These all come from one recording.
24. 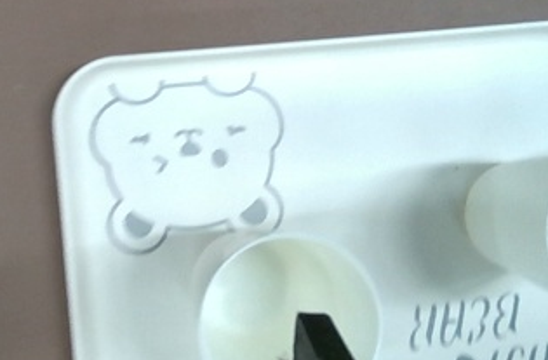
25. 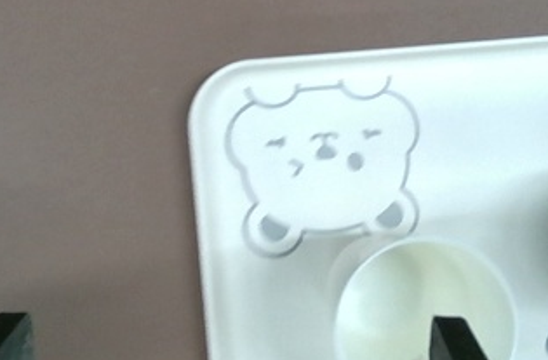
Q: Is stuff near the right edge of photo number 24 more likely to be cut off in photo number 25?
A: yes
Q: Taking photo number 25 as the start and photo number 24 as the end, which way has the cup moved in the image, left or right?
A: left
